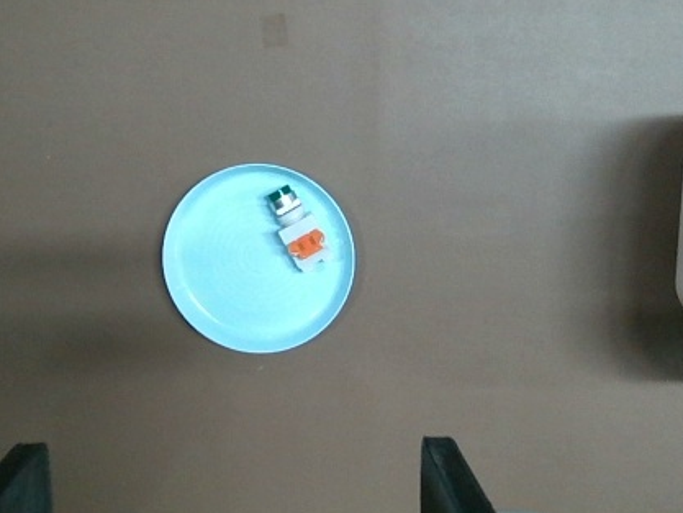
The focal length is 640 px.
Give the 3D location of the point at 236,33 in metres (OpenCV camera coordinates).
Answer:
(-0.097, -0.206, 0.569)

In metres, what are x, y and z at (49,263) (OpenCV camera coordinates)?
(-0.289, 0.007, 0.606)

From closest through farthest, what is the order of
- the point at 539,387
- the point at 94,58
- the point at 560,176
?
the point at 94,58, the point at 560,176, the point at 539,387

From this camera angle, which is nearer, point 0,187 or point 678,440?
point 0,187

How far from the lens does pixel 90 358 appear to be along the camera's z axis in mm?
628

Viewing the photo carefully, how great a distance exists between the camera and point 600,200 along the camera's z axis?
61.7cm

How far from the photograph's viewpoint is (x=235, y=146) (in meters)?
0.59

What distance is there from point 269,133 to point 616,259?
13.80 inches

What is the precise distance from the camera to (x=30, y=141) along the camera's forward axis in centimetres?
58.0

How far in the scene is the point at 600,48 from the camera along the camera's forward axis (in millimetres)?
587

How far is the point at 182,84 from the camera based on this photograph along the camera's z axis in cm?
57.6

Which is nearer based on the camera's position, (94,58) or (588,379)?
(94,58)

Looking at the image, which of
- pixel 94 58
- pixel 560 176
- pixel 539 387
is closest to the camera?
pixel 94 58

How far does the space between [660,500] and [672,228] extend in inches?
10.89

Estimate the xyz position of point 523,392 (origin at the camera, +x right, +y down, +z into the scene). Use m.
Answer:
(0.176, 0.132, 0.653)

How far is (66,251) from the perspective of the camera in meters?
0.60

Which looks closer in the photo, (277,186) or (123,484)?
(277,186)

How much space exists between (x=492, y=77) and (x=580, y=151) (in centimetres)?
10.8

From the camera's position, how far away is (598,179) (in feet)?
2.01

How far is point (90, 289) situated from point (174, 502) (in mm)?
240

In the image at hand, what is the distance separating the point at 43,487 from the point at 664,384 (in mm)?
643

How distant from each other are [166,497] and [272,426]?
138mm

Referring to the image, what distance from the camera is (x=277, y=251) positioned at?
24.03 inches
